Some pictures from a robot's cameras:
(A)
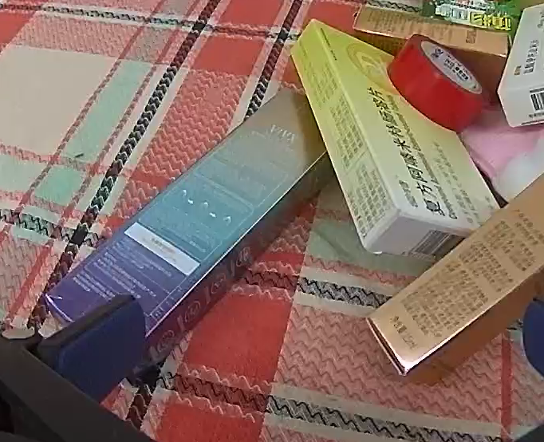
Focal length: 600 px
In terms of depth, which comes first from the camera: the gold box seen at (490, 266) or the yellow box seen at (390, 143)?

The gold box

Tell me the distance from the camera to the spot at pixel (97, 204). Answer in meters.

About 0.249 m

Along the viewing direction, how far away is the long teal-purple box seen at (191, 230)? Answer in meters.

About 0.215 m

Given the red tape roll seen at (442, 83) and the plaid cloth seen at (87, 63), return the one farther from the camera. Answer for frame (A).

The plaid cloth

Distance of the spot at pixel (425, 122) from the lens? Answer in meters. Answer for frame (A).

About 0.243 m

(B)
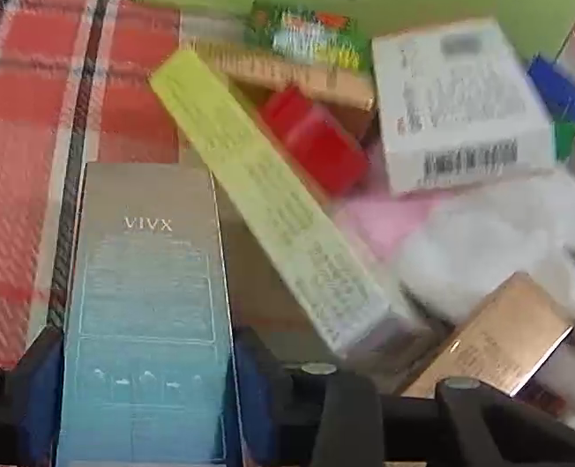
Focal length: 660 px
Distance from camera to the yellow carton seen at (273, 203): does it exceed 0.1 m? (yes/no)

Yes

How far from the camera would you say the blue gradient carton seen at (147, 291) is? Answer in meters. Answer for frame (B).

About 0.140 m

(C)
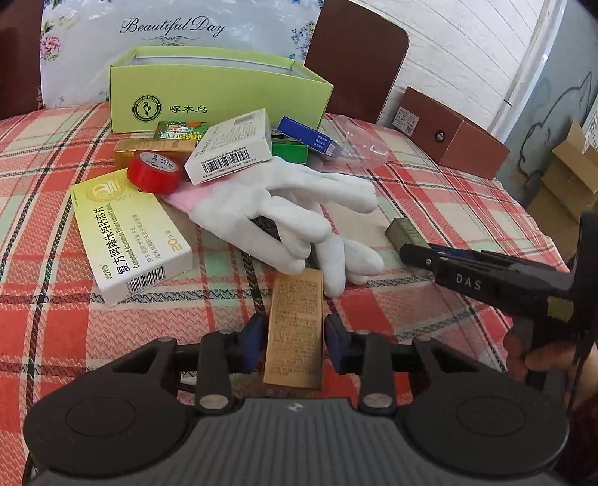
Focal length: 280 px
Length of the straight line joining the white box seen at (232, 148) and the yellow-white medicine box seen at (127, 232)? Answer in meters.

About 0.096 m

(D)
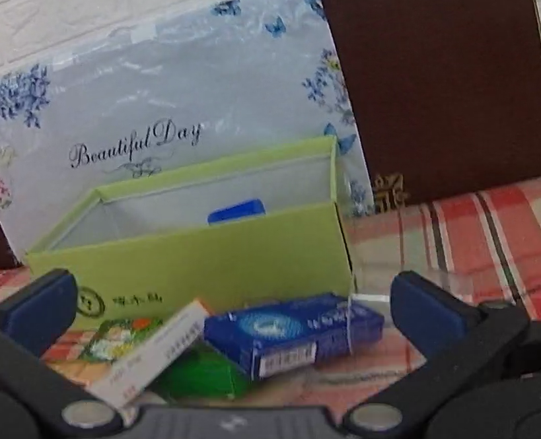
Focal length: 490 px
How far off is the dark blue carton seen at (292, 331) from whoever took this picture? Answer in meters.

About 0.295 m

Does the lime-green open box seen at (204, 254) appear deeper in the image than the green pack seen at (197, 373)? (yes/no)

Yes

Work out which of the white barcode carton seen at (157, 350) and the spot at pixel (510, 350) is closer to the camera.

The spot at pixel (510, 350)

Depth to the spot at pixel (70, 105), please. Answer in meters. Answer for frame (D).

About 0.517 m

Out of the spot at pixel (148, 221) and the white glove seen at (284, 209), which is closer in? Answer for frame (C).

The white glove seen at (284, 209)

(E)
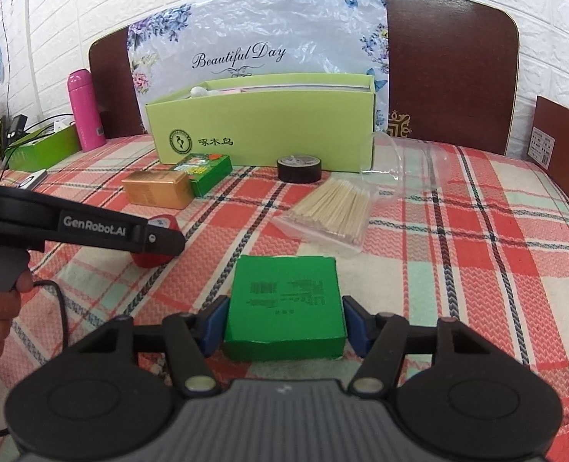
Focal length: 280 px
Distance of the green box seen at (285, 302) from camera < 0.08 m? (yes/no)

No

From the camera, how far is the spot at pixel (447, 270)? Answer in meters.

About 0.180 m

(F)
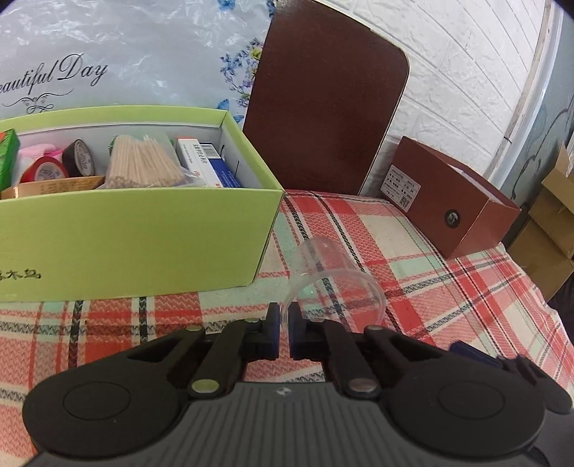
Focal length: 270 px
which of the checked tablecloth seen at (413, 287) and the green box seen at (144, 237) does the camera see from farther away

The checked tablecloth

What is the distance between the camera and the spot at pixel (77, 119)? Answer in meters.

About 0.179 m

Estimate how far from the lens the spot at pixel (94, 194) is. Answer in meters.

About 0.101 m

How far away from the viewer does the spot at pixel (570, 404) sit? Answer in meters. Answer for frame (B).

About 0.207 m

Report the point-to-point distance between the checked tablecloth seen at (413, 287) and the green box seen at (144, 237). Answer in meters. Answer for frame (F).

About 0.264 m

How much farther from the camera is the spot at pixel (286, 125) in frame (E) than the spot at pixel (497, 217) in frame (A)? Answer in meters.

0.106 m

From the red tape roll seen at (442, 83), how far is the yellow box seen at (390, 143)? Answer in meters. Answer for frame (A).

About 0.052 m

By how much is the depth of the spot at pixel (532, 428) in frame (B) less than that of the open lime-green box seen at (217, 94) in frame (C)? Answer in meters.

0.188 m

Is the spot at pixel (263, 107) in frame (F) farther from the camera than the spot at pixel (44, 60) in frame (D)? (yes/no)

No

